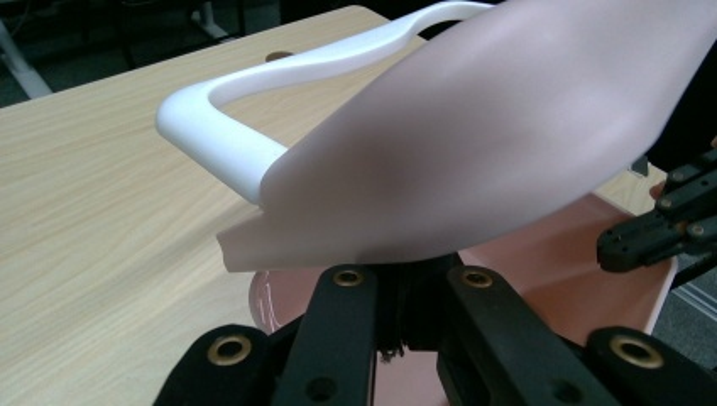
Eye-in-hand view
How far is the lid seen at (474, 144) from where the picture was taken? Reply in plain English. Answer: The lid seen at (474, 144) sits about 6.4 centimetres away.
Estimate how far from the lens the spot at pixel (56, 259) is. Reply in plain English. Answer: Close to 29.4 centimetres.
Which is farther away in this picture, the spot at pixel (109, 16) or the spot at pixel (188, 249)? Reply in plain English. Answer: My answer is the spot at pixel (109, 16).
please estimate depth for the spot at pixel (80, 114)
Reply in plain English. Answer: Around 40.1 centimetres.
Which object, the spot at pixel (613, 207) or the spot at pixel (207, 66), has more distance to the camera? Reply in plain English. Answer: My answer is the spot at pixel (207, 66).
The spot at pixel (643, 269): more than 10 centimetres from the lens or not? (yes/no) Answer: Yes.
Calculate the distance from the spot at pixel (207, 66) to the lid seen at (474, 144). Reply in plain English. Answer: It's about 51.5 centimetres.
